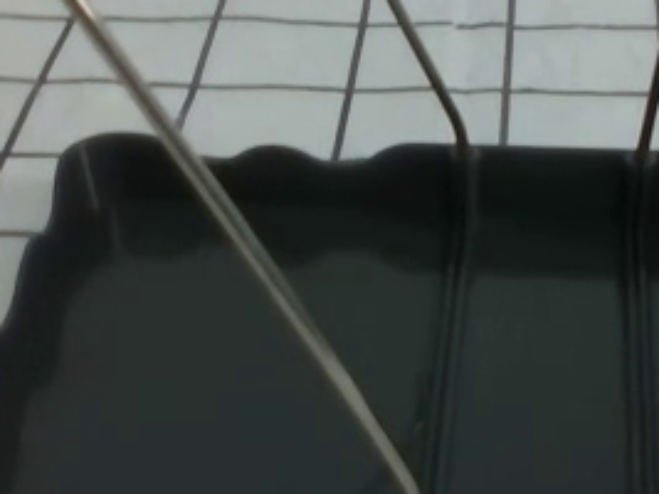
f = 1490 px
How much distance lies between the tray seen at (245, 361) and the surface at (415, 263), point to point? Around 5.9 centimetres, point to point.
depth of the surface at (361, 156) It's roughly 44.9 centimetres from the lens.
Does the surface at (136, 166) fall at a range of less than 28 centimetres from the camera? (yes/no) no
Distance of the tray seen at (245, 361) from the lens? Its depth is about 37.8 centimetres.
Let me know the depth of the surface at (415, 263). Approximately 40.7 centimetres.
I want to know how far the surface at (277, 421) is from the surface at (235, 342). approx 3.2 centimetres
